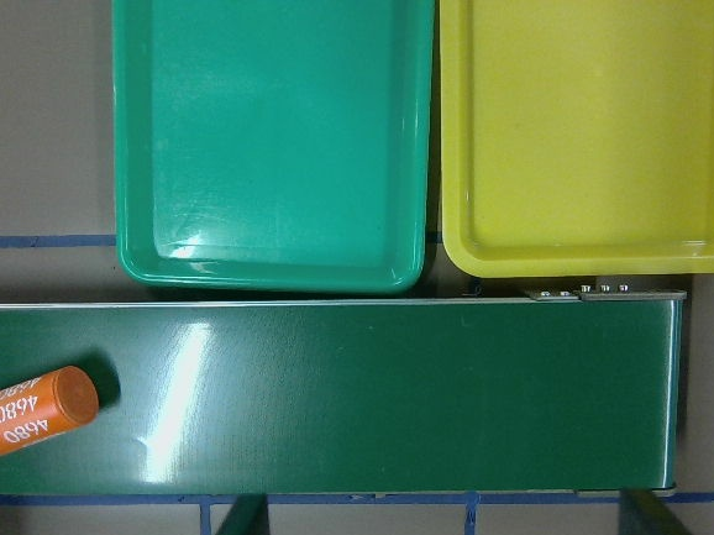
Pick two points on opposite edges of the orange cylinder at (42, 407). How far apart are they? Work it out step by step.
Actual span ≈ 4.5 cm
Opposite edges: (32, 378), (53, 435)
Span in the image = √((53 − 32)² + (435 − 378)²) = 61 px
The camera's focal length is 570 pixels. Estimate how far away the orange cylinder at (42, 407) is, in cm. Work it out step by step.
Depth = focal length × actual span ÷ span in the image = 570 × 4.5 ÷ 61 = 42.0 cm
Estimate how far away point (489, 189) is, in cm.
48.6
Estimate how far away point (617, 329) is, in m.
0.432
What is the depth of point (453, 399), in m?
0.440
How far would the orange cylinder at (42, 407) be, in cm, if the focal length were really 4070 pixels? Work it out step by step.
Depth = focal length × actual span ÷ span in the image = 4070 × 4.5 ÷ 61 = 300.2 cm
